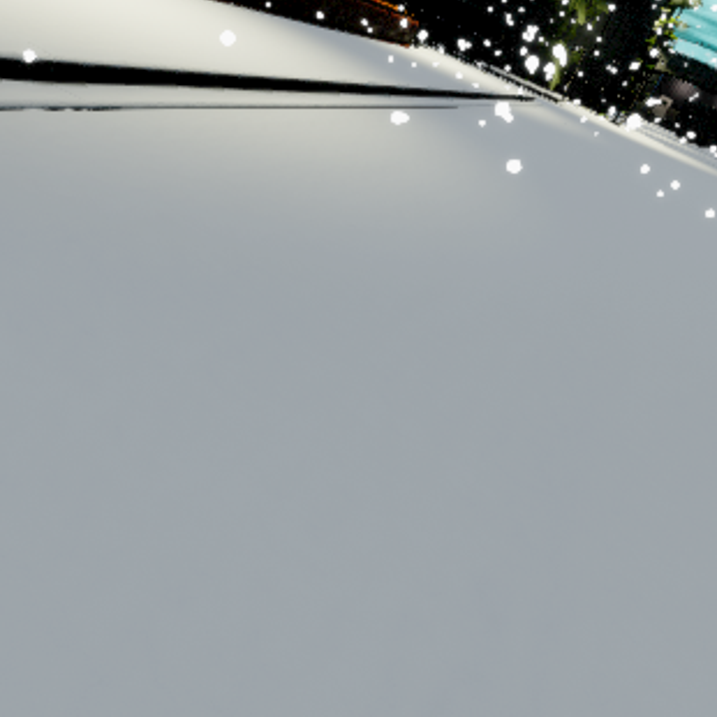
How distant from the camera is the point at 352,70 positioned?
13411 mm

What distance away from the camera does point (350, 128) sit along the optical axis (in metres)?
9.74

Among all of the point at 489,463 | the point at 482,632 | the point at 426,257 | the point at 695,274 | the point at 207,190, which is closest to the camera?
the point at 482,632

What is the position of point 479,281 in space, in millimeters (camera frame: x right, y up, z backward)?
(997, 665, -6079)

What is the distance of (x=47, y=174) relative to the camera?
4427 millimetres

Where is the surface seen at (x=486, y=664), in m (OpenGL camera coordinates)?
(0.41, -0.98, -2.52)

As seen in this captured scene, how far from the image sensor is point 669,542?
3652 millimetres

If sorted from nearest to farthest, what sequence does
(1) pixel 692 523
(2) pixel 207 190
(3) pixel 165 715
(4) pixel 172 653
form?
(3) pixel 165 715 < (4) pixel 172 653 < (1) pixel 692 523 < (2) pixel 207 190

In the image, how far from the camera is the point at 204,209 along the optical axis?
198 inches

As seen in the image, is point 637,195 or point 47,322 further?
point 637,195

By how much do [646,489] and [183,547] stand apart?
8.61ft

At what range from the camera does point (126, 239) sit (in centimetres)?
412

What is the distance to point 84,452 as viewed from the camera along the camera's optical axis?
2.58m

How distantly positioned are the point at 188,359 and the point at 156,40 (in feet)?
21.1

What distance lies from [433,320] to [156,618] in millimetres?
3100

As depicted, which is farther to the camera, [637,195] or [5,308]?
[637,195]

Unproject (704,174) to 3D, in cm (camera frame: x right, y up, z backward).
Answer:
(1604, 867, -3387)

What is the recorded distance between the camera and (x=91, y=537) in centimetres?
229

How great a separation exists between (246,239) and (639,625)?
3.16m

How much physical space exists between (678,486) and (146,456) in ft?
9.78

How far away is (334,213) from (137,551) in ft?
13.8

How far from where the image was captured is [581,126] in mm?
30326

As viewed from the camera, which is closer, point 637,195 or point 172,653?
point 172,653
